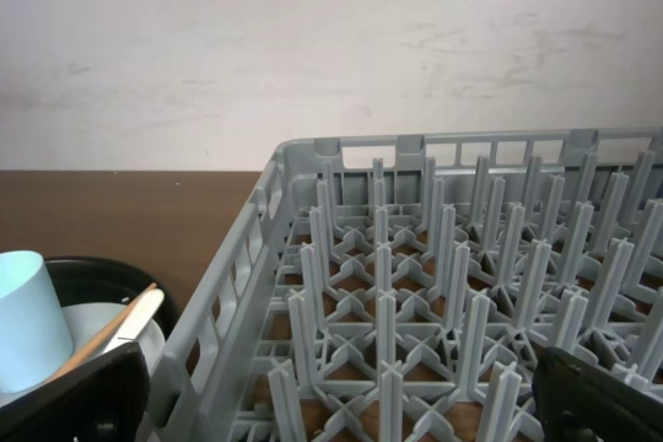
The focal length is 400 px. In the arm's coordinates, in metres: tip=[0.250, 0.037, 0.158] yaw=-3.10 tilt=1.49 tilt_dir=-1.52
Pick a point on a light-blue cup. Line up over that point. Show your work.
Light-blue cup: at (1, 321)
Spot straight below the gripper: below the image
Gap right in the image: about -0.226 m
Gap up in the image: about 0.126 m
Image right, in the arm's axes = (cos(yaw), sin(yaw)) = (cos(-3.10), sin(-3.10)) = (-0.999, -0.042)
Image up, in the arm's axes = (-sin(yaw), cos(yaw)) = (0.042, -0.999)
Move = gap right * image right + gap up * image up = -0.226 * (-0.999, -0.042) + 0.126 * (0.042, -0.999) = (0.231, -0.116) m
Goal = tip + move = (0.250, 0.037) + (0.231, -0.116) = (0.481, -0.079) m
Distance to move = sqrt(0.231^2 + (-0.116)^2) = 0.258 m
Lined up to begin with (within 0.02 m)? 0.258 >= 0.02, so no
